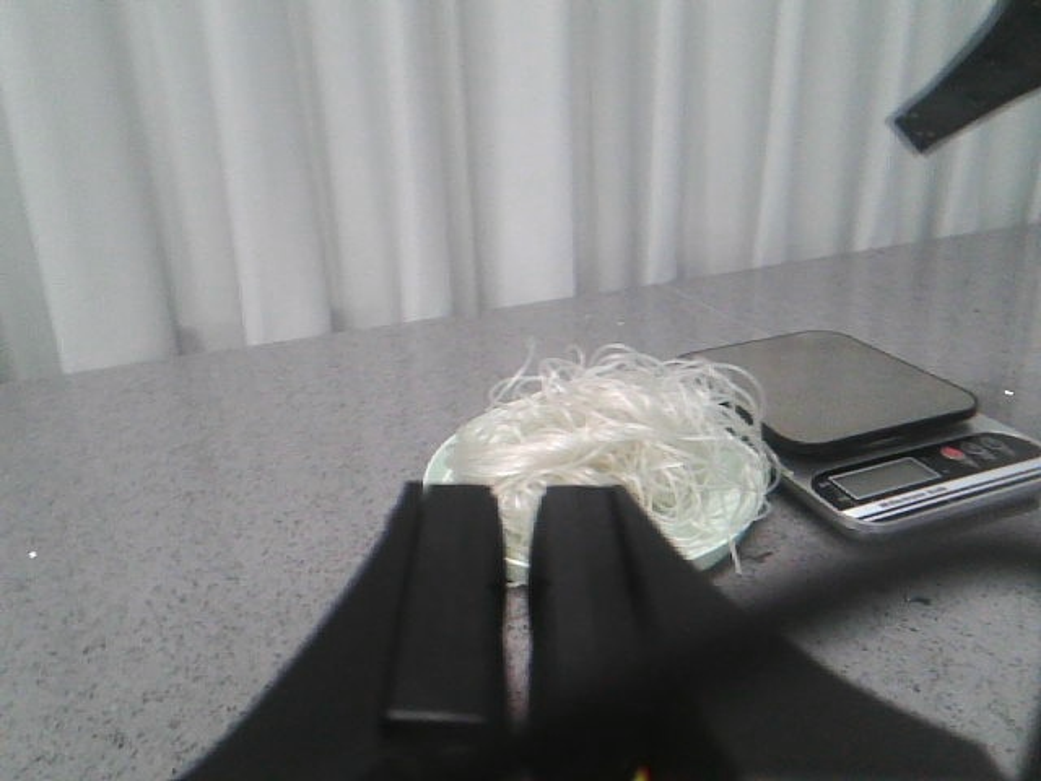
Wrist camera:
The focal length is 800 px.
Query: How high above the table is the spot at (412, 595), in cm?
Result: Approximately 18.7 centimeters.
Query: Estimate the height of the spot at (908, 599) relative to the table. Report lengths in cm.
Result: Approximately 0.0 centimeters.
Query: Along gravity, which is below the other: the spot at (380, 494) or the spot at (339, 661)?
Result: The spot at (380, 494).
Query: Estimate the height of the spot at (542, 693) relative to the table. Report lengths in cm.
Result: Approximately 18.6 centimeters.
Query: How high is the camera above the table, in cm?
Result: Approximately 24.2 centimeters.
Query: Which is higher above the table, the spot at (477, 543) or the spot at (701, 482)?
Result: The spot at (477, 543).
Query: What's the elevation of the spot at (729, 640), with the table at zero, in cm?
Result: Approximately 18.9 centimeters.
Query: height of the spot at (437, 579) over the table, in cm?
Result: Approximately 18.7 centimeters.
